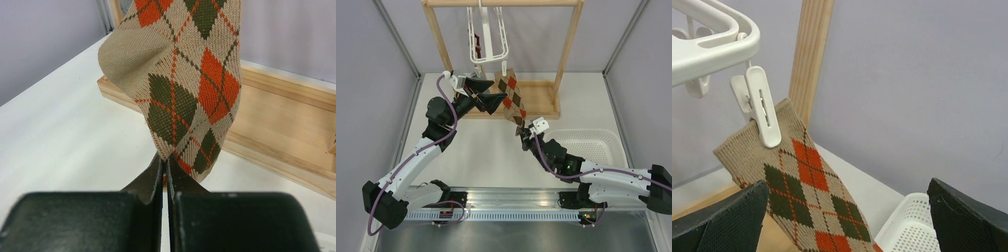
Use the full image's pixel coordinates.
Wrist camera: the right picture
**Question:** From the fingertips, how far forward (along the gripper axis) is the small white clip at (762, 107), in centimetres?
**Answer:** 5.6 centimetres along the approach axis.

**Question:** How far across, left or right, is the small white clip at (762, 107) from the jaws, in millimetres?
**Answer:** 55 millimetres to the left to line up with the small white clip at (762, 107).

